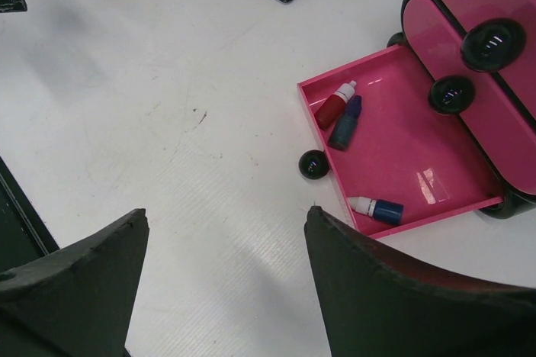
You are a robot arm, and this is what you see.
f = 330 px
1. To spot the shallow glossy pink plastic drawer at pixel (413,164) near the end of an edge-to-edge sweep of the photo, should the sweep begin at the right or left edge?
left
2. If you kept only the pixel columns with index below width / 2, would the part of the shallow glossy pink plastic drawer at pixel (413,164) still be visible?
no
3. Moving the round black knob at pixel (494,40) away from the photo's centre by pushing: which side is the pusher on, right or left?
left
